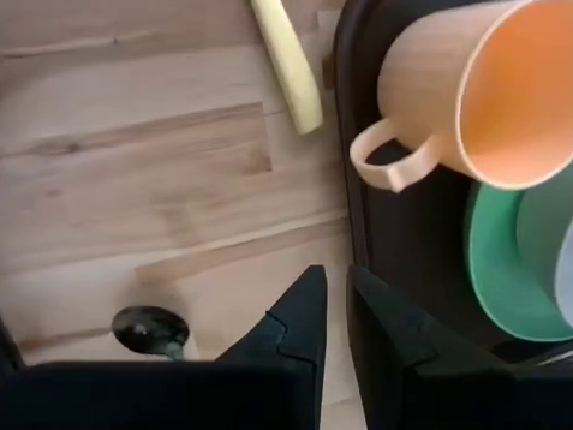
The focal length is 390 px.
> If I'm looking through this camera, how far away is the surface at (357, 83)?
Approximately 9.3 in.
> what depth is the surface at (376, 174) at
Approximately 7.5 in.
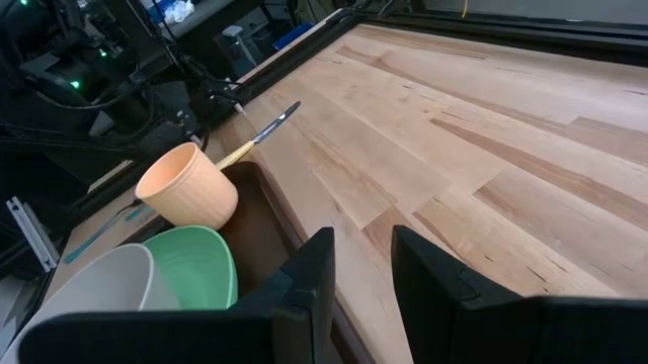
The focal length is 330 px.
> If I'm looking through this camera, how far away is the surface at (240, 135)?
Approximately 22.7 in.
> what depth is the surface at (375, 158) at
Approximately 14.3 in.
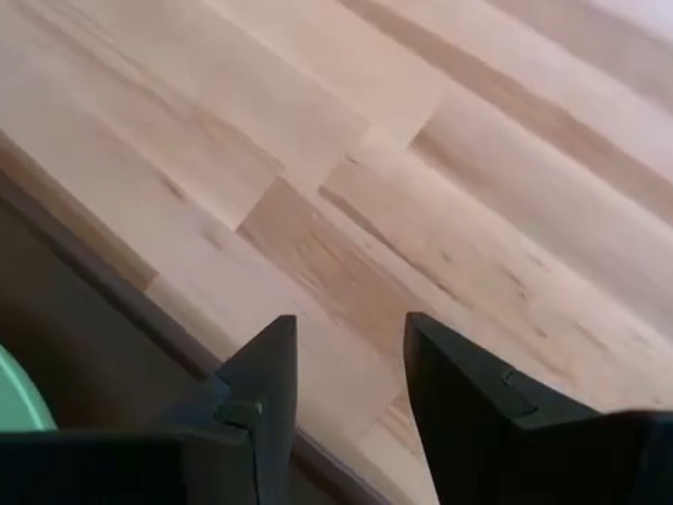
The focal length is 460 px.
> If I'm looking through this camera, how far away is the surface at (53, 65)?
Approximately 10.3 in.
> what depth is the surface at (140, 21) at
Approximately 10.3 in.
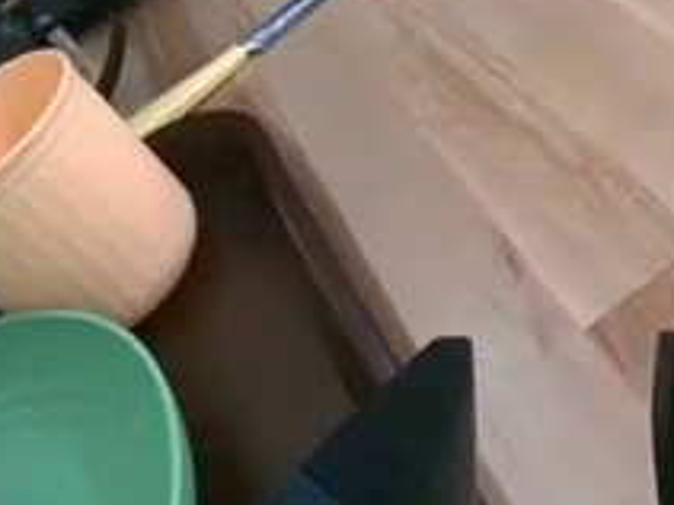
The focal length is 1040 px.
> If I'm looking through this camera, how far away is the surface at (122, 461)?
Approximately 13.8 in.
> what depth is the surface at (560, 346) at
Approximately 11.7 in.
